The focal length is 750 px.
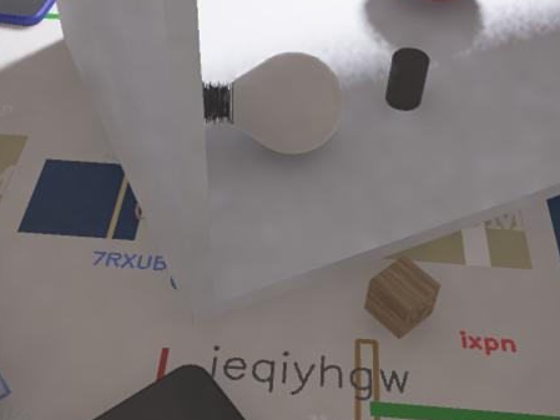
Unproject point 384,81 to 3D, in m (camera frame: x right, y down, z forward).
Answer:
(0.068, -0.084, 0.488)

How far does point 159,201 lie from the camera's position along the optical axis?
356 millimetres

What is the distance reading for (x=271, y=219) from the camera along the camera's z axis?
404 millimetres

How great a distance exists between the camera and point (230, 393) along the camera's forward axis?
1.135ft

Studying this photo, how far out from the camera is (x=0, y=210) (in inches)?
16.44

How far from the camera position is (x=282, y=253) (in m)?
0.388

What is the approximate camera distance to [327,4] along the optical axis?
1.798 feet

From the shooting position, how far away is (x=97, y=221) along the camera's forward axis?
414mm

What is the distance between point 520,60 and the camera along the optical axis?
0.509 meters

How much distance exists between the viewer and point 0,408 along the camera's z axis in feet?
1.104
